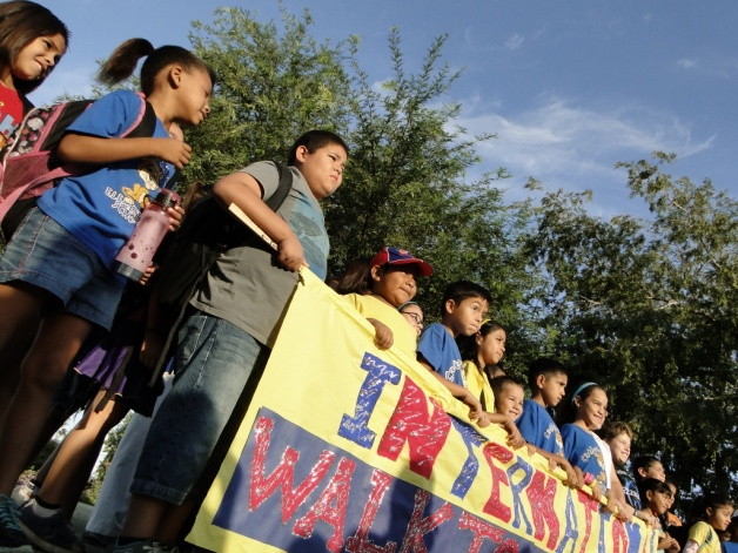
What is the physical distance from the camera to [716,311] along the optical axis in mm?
13781

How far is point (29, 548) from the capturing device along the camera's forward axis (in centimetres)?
222

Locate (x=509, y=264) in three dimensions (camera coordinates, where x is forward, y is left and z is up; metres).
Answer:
(10.88, -2.23, 0.19)

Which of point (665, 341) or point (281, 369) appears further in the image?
point (665, 341)

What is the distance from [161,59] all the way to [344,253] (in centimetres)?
711

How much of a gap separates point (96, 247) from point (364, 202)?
7737 millimetres

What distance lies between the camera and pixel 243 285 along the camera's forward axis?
96.6 inches

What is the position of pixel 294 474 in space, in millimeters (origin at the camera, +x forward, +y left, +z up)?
(2461, 268, -712)

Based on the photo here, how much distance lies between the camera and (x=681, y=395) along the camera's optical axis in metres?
12.3

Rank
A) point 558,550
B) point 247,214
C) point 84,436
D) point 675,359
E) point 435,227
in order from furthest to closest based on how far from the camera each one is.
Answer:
point 675,359
point 435,227
point 558,550
point 84,436
point 247,214

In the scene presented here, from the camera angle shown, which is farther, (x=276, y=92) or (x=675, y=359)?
(x=675, y=359)

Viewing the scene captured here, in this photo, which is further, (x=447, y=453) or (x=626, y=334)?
(x=626, y=334)

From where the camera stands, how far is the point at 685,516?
12.7 metres

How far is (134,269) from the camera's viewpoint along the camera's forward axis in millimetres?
2324

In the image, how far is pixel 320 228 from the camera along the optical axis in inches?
111

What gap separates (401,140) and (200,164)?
2899mm

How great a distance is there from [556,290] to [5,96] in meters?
14.2

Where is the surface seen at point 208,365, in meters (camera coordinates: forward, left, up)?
(2.29, 0.53, -0.30)

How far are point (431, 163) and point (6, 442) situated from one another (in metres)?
8.70

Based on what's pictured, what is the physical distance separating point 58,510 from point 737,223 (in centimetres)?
1620

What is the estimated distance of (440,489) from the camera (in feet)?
10.4

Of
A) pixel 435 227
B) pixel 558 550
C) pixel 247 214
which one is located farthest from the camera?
pixel 435 227

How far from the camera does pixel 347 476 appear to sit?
2.66 meters
